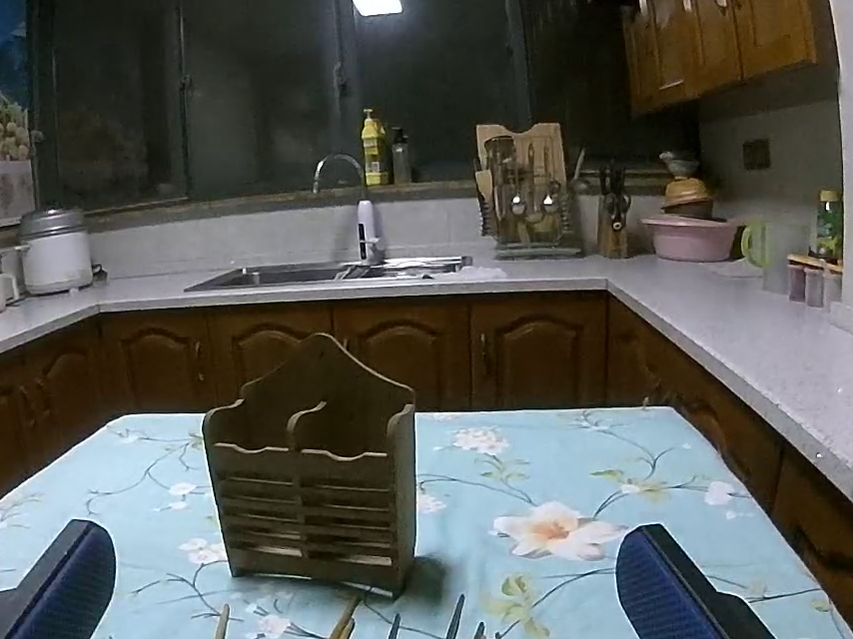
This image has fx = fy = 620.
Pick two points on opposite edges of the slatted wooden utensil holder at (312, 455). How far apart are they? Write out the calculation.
True span ≈ 18.7 cm
Opposite edges: (308, 336), (308, 577)
Span in the image = 577 − 336 = 241 px
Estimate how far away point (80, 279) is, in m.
2.02
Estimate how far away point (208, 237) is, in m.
2.18
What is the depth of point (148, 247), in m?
2.23
